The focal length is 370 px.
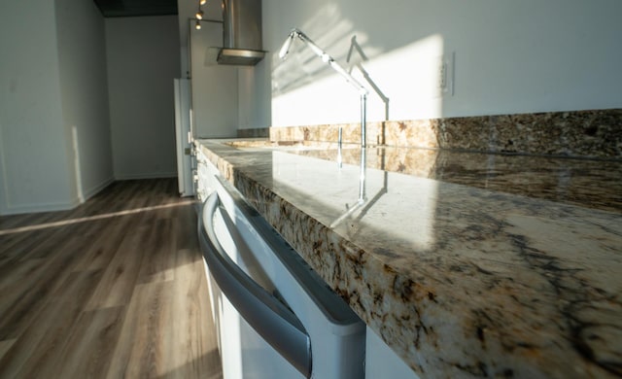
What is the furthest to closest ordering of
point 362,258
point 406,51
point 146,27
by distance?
point 146,27 → point 406,51 → point 362,258

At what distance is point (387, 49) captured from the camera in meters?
1.49

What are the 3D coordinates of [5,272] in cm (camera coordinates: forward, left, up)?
(231, 190, -52)

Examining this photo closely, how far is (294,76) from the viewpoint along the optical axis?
2619 mm

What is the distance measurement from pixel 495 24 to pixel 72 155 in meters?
4.81

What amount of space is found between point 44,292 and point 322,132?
1757 millimetres

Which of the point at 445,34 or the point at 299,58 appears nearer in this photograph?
the point at 445,34

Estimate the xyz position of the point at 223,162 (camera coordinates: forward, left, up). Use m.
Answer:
(0.87, 0.21, 0.06)

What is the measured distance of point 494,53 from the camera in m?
1.04

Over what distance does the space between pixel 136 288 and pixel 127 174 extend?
5.56 m

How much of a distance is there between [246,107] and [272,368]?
4.16 metres

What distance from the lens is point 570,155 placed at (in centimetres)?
85

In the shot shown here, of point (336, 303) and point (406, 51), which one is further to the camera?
point (406, 51)

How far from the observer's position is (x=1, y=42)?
12.3 feet

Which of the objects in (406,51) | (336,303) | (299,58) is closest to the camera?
(336,303)

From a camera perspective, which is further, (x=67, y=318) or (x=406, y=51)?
(x=67, y=318)

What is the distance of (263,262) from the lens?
1.61 ft

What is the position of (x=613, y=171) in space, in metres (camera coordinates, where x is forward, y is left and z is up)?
(0.58, -0.47, 0.03)

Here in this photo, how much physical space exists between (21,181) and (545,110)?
4837 mm

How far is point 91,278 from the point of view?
2.23 meters

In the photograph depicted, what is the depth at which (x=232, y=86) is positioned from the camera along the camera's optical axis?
15.2 feet

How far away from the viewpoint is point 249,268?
0.57 metres

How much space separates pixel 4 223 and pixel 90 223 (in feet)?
2.70
